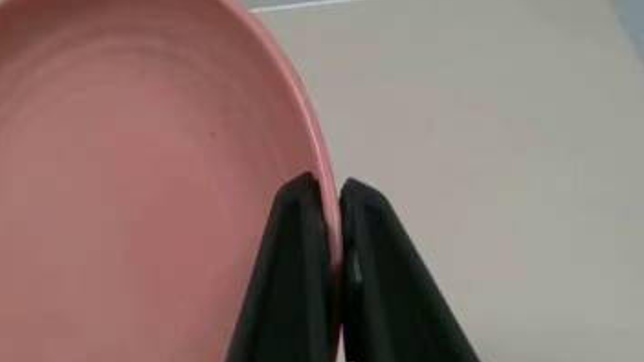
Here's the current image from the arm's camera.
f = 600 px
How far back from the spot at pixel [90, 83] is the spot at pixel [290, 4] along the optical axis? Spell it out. Sixty-three centimetres
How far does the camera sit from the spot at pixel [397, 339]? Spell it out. Eight centimetres
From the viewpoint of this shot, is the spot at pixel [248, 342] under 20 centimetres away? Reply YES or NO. YES
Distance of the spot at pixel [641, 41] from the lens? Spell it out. Seventy-seven centimetres
